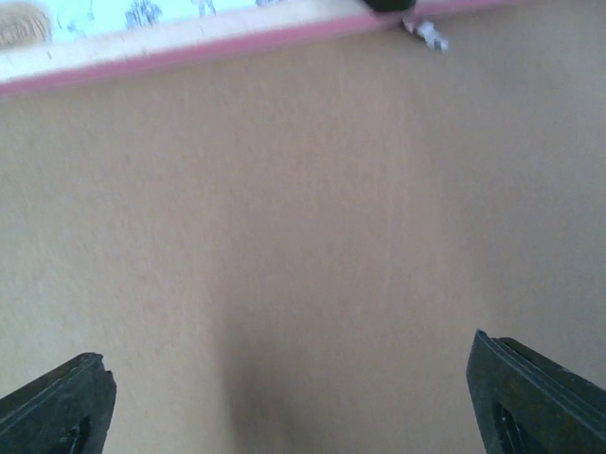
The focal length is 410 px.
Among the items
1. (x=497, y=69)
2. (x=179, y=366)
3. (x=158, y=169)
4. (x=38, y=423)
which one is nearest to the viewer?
(x=38, y=423)

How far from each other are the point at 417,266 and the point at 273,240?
0.059m

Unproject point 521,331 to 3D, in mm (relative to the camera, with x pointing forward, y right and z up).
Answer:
(161, 84, -41)

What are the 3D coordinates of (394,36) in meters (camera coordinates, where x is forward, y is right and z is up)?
(0.196, 0.043, 0.091)

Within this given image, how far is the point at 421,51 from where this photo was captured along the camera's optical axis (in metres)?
0.195

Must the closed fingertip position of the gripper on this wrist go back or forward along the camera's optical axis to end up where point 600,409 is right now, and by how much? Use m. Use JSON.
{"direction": "back", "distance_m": 0.034}

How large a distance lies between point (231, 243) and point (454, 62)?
0.134 metres

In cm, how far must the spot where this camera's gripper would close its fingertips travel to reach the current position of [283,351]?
5.9

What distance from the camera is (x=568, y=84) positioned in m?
0.195

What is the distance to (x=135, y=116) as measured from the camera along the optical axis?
0.578 feet

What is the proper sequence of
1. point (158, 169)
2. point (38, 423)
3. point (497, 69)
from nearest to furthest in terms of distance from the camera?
point (38, 423)
point (158, 169)
point (497, 69)

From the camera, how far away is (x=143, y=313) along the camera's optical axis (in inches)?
6.02

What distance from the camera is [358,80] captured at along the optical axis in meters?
0.188

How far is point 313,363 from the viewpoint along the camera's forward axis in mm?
152

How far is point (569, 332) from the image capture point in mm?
162

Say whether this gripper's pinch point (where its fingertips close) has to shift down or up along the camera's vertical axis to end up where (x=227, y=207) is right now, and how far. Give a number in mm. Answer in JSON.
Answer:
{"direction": "up", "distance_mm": 43}

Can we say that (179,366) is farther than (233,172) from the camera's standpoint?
No

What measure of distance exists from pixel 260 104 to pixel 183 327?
0.333ft

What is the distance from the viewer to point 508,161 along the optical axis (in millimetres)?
181

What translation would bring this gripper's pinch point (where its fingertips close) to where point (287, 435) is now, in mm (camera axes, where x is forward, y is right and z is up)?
(50, -3, -40)

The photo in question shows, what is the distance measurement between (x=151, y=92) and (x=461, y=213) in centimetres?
14.5

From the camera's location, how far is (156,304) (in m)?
0.154

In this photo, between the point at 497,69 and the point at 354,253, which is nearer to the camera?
the point at 354,253

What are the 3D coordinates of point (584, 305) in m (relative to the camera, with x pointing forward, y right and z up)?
(0.166, 0.112, -0.031)

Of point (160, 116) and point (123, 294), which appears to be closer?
point (123, 294)

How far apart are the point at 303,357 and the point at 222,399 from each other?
33 millimetres

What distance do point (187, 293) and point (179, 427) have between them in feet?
0.158
